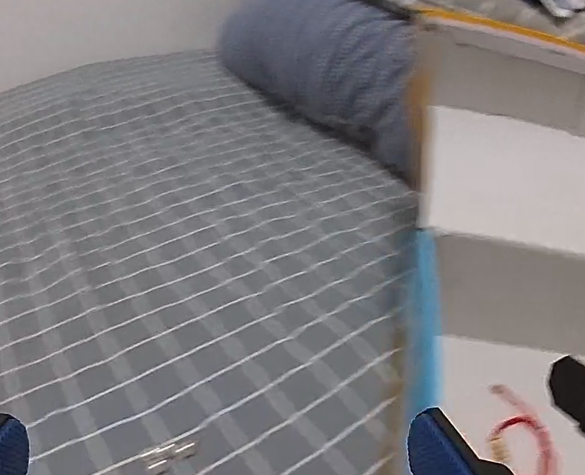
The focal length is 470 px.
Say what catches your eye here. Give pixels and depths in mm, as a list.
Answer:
- blue pillow (320, 71): 822 mm
- bed (35, 245): 545 mm

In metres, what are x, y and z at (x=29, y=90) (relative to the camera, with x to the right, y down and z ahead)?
(-0.574, -0.351, 0.913)

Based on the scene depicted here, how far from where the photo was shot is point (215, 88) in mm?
1024

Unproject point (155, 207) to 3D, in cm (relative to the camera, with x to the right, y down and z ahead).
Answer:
(-18.9, -4.3, 64.2)

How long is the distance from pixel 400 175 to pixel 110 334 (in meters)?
0.531

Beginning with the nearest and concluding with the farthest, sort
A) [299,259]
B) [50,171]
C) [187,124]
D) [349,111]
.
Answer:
[299,259] → [50,171] → [349,111] → [187,124]

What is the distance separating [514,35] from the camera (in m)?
0.460

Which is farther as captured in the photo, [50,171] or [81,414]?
[50,171]

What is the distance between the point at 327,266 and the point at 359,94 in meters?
0.370

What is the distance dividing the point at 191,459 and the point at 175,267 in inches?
10.10

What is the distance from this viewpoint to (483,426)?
1.193 ft

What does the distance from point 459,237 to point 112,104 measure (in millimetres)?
774

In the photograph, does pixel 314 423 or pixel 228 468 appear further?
pixel 314 423

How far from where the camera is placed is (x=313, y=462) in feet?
1.059

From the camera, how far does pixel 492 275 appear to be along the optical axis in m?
0.403

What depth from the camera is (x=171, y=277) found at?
0.511 metres

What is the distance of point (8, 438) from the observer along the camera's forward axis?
0.087m

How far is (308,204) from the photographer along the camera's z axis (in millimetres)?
668
